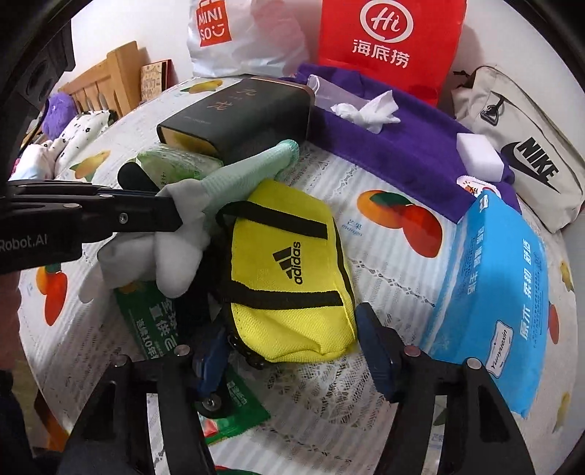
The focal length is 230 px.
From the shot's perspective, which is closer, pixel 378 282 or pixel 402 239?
pixel 378 282

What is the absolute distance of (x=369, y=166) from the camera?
19.7 cm

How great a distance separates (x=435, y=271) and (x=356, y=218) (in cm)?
7.8

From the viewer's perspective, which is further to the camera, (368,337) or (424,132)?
(424,132)

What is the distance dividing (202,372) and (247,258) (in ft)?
0.201

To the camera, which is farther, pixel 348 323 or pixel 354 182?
pixel 354 182

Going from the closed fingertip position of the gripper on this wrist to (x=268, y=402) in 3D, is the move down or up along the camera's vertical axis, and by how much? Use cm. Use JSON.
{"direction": "down", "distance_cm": 4.8}

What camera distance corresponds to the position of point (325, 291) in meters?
0.119

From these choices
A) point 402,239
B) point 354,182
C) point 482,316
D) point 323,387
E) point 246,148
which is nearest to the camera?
point 482,316

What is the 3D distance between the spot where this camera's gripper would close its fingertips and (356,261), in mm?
55

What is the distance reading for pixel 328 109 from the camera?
23.3cm

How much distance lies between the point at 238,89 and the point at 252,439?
0.258m

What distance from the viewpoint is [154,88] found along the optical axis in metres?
0.521

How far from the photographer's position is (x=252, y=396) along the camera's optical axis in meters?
0.101

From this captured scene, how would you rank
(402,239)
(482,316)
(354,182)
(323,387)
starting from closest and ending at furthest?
(482,316), (323,387), (402,239), (354,182)

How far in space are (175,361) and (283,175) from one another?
16.7cm

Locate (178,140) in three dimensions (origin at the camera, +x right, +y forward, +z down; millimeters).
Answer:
(-86, 132, -78)

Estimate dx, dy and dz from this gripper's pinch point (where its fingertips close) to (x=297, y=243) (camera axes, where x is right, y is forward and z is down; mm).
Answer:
(-1, 3, -39)

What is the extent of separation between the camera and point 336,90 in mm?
245

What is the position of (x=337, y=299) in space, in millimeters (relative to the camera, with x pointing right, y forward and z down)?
(21, 117, 27)

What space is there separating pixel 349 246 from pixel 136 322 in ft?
0.506

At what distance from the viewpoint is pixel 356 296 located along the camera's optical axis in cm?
14.0

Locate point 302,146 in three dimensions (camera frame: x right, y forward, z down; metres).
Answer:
(0.005, 0.213, -0.103)

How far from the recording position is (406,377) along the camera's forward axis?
0.209ft

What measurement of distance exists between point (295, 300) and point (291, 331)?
0.061ft

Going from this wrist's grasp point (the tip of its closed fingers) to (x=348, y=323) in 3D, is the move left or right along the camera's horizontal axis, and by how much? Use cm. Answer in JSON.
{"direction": "right", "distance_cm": 2.5}

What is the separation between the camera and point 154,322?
0.370ft
